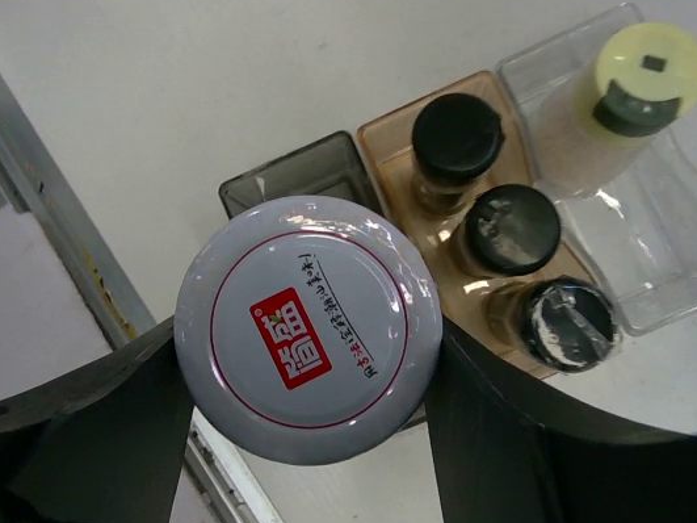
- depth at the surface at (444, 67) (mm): 344
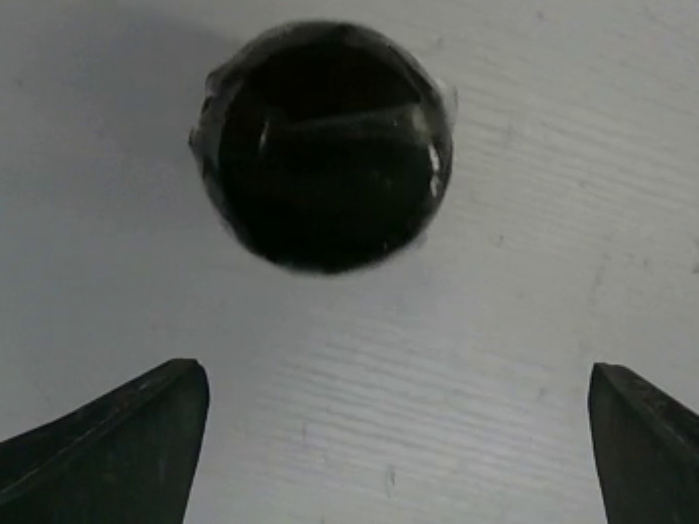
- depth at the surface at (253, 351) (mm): 239
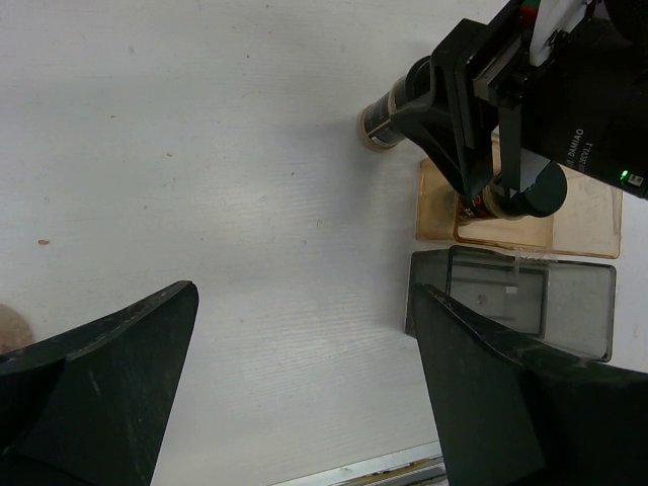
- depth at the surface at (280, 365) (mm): 316
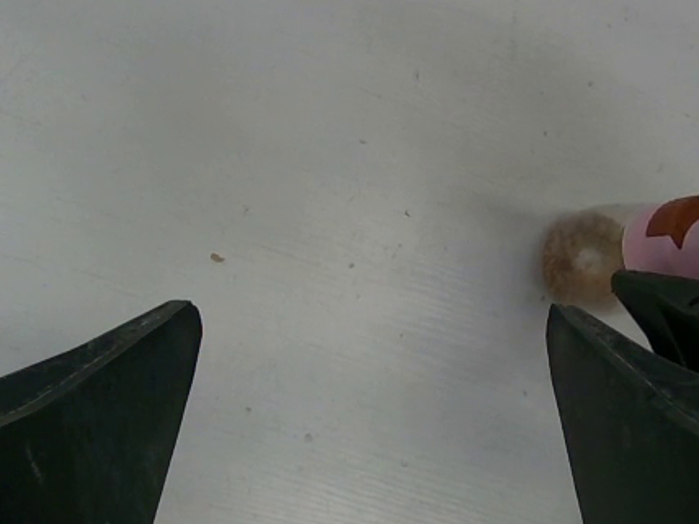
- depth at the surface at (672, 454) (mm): 82
